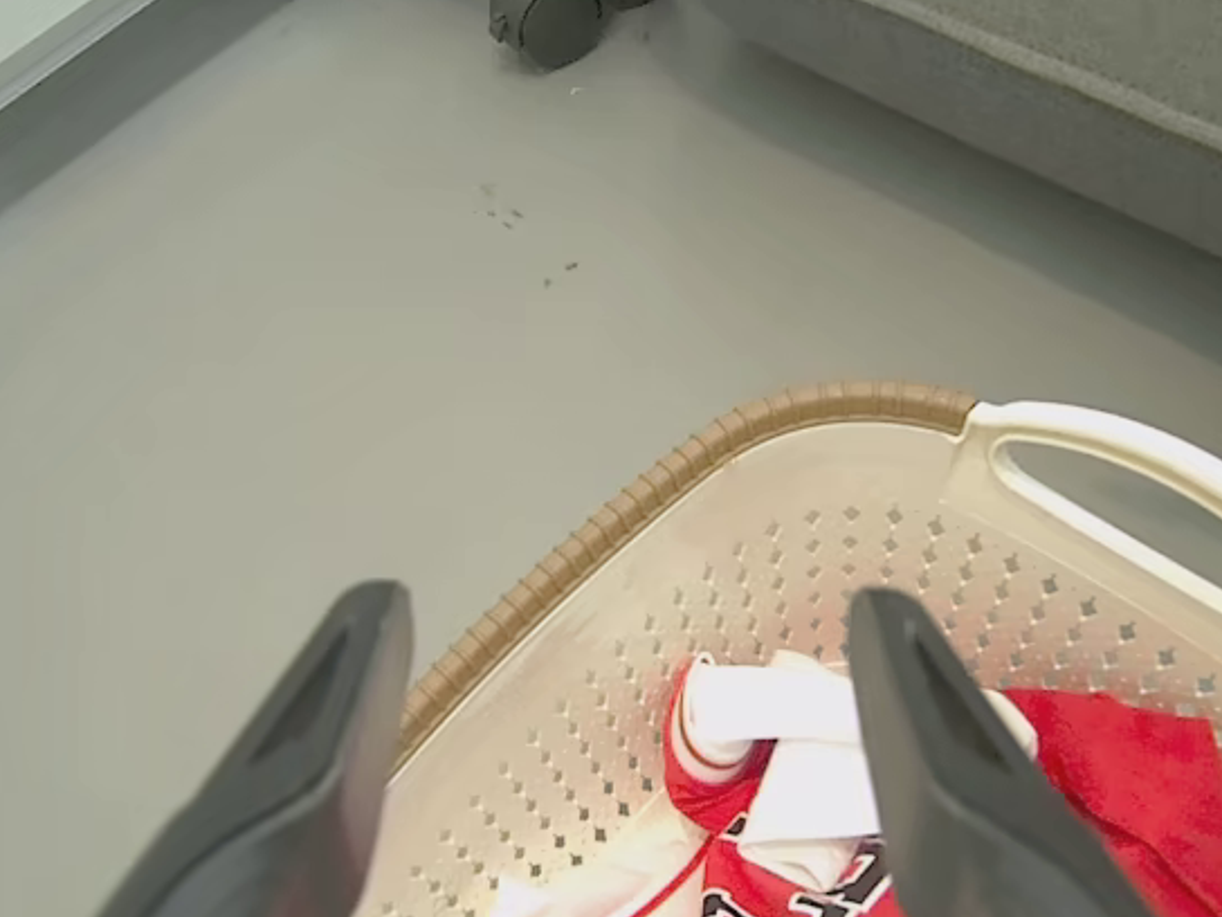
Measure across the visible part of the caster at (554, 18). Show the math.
Actual span ~ 6.4 cm
Endpoints: (489, 5), (602, 29)
Span in the image = sqrt((602 - 489)**2 + (29 - 5)**2) = 116 px
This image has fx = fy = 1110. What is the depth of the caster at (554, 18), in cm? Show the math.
Distance from the camera = focal length * actual span / span in the image = 1110 * 6.4 / 116 = 61.2 cm
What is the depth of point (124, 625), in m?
0.484
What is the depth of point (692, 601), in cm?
34.5
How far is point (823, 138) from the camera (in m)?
0.573
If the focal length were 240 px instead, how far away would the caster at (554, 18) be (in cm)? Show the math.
Distance from the camera = focal length * actual span / span in the image = 240 * 6.4 / 116 = 13.2 cm
